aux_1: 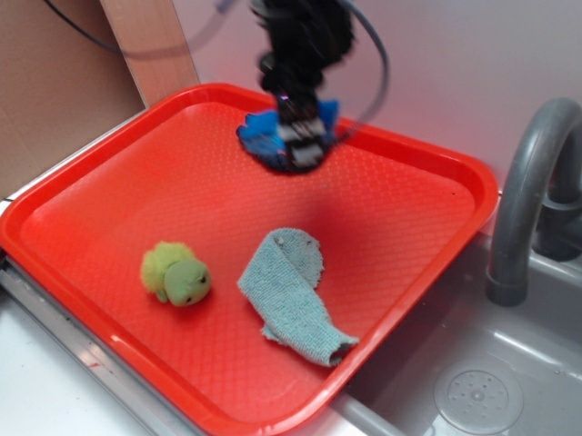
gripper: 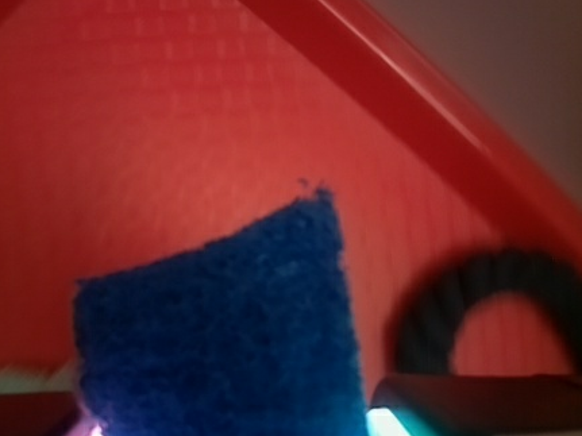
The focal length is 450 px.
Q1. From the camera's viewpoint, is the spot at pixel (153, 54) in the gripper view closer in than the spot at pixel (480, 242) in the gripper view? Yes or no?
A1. yes

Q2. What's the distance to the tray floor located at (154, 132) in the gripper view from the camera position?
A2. 13.2 centimeters

